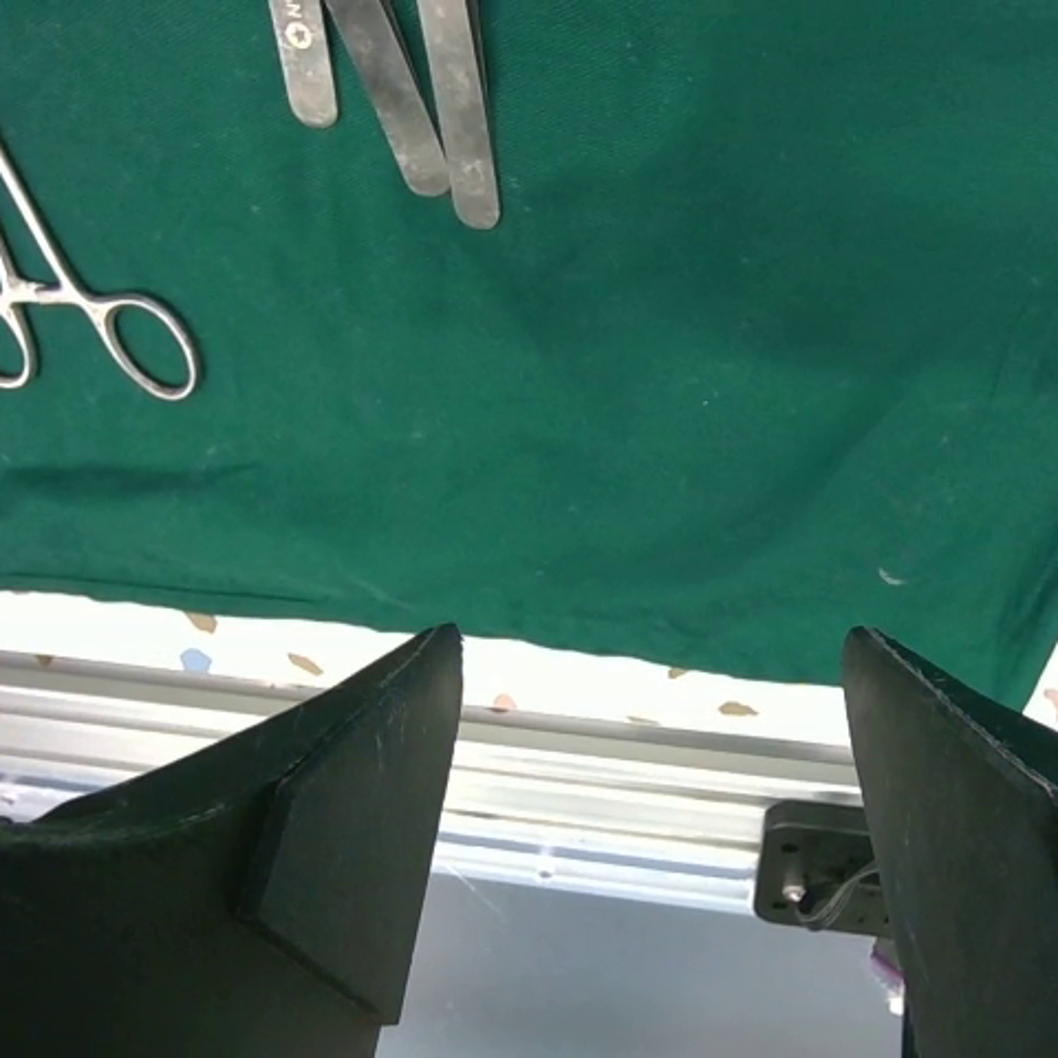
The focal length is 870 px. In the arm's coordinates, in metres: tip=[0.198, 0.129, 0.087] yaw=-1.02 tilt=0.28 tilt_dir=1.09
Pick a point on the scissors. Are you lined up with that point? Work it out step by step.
Scissors: pixel (16, 292)
Spot straight below the gripper: (700, 425)
Error right in the image ≈ -0.171 m
Error up in the image ≈ 0.027 m
Image right, in the arm's axes = (cos(yaw), sin(yaw)) = (cos(-1.02), sin(-1.02)) = (0.523, -0.852)
Image up, in the arm's axes = (-sin(yaw), cos(yaw)) = (0.852, 0.523)
Move = error right × image right + error up × image up = -0.171 × (0.523, -0.852) + 0.027 × (0.852, 0.523) = (-0.066, 0.160) m
Goal = tip + move = (0.198, 0.129) + (-0.066, 0.160) = (0.132, 0.289) m
Distance to move = √((-0.066)² + 0.160²) = 0.173 m
Lined up (within 0.02 m)? 0.173 ≥ 0.02, so no
